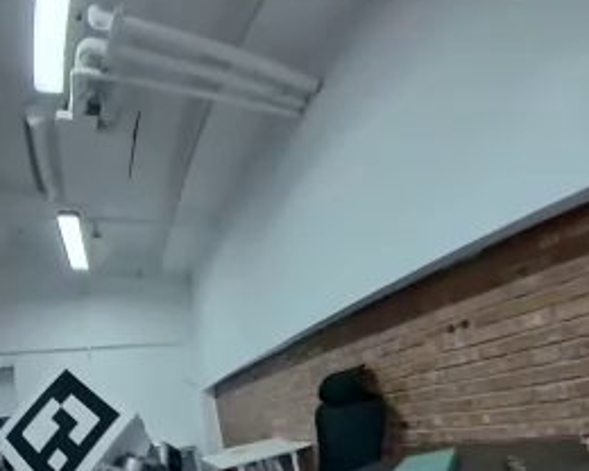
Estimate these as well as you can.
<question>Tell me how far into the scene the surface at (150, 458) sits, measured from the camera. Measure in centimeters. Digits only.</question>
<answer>19.0</answer>
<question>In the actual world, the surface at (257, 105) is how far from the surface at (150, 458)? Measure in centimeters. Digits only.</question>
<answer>240.9</answer>
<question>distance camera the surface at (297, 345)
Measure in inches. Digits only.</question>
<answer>89.8</answer>
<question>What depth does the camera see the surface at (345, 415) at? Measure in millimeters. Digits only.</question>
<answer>1437</answer>
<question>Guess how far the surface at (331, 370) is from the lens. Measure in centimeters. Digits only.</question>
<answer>186.7</answer>
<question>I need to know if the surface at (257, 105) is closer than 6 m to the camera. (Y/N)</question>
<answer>Y</answer>
